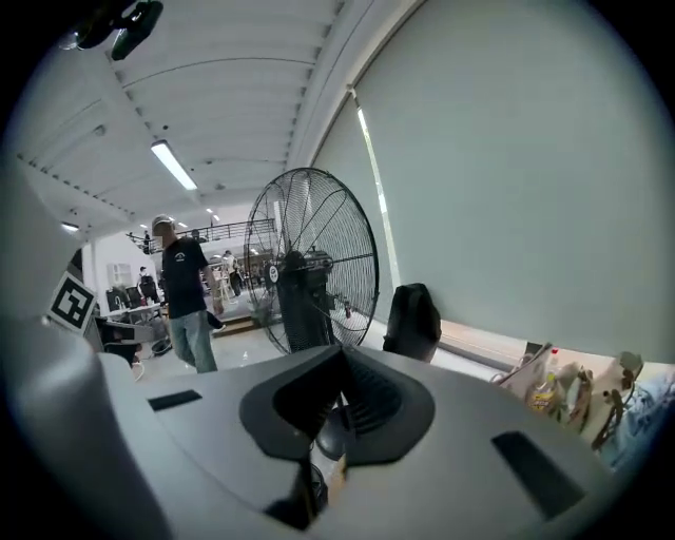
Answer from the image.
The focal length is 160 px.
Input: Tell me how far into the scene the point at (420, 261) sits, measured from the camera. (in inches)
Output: 34.1in
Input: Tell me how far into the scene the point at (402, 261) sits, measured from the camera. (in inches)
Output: 39.2in
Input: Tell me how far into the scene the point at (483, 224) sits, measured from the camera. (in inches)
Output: 20.2in
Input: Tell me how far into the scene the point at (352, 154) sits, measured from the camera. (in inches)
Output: 47.6in
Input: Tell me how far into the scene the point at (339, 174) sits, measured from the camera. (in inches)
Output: 58.7in
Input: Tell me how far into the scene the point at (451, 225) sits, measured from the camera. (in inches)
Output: 25.5in
